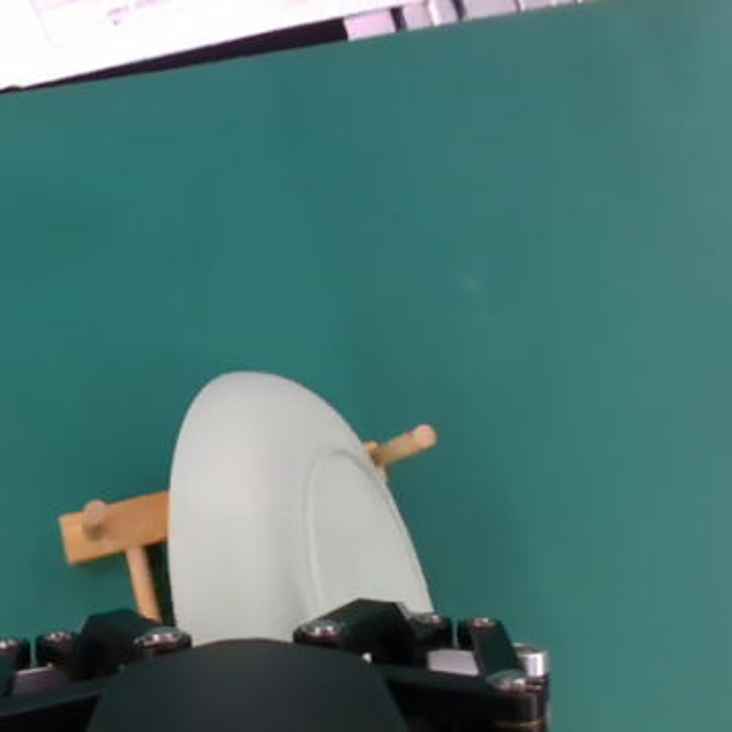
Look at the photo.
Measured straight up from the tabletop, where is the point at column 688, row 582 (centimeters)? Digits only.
0.0
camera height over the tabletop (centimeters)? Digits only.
44.0
